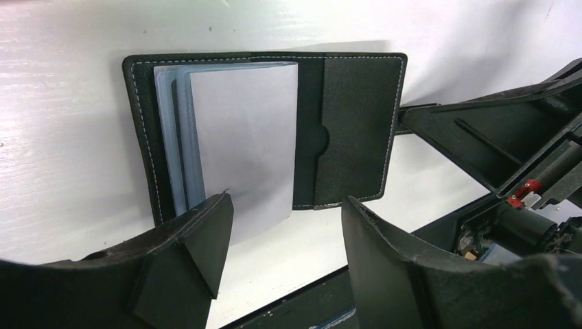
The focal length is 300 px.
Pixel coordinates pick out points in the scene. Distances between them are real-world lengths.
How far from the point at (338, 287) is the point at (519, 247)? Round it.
27 centimetres
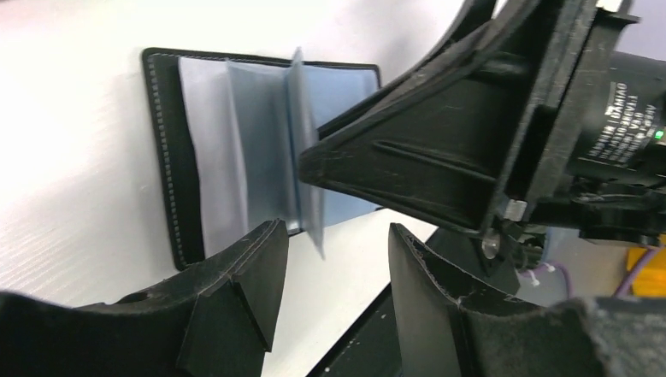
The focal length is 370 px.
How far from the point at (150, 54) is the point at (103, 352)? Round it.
17 centimetres
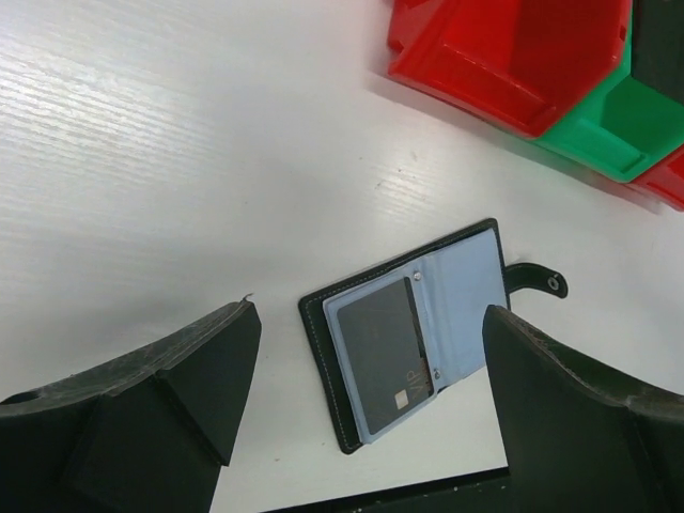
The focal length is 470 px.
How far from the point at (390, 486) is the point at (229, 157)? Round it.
23 centimetres
